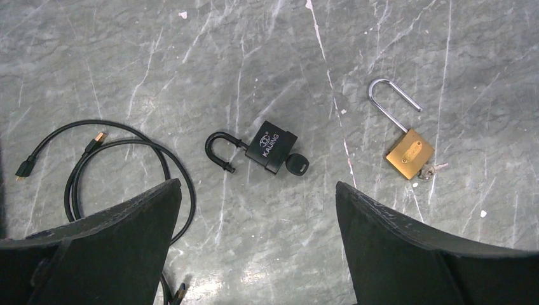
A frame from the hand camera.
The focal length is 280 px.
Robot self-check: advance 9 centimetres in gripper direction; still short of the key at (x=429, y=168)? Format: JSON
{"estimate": true}

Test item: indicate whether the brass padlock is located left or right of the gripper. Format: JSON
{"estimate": "right"}

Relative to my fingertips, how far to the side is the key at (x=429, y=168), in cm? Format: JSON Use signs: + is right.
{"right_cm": 23.0}

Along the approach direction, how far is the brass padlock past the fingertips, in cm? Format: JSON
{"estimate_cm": 15.4}

